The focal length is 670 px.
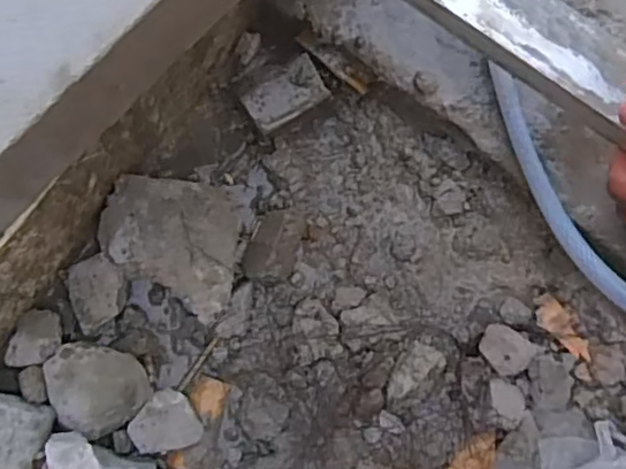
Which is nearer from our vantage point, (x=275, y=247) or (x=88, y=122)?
(x=88, y=122)

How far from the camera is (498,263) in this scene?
2.331ft

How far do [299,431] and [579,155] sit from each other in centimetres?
40.0

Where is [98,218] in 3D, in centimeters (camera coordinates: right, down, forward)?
(-22.6, -1.6, 69.5)

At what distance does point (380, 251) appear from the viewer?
714 millimetres

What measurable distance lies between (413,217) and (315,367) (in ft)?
0.620

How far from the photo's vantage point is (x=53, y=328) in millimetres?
685

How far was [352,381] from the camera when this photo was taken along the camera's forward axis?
68.9 centimetres

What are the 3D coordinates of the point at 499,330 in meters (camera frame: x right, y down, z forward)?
(0.191, 0.098, 0.693)

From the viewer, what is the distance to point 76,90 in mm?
469

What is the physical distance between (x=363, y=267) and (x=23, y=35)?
15.74 inches

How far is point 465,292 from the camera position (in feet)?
2.353

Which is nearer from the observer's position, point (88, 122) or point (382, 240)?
point (88, 122)

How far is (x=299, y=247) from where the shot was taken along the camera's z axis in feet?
2.350

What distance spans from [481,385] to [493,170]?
0.224 m

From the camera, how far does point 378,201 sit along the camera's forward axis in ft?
2.366

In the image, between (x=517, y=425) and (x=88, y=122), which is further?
(x=517, y=425)

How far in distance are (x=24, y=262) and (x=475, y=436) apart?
0.479 m

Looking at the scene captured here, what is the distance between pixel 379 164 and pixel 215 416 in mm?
319

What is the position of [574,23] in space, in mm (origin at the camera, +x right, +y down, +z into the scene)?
(175, -142, 456)

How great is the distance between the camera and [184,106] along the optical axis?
71.5cm
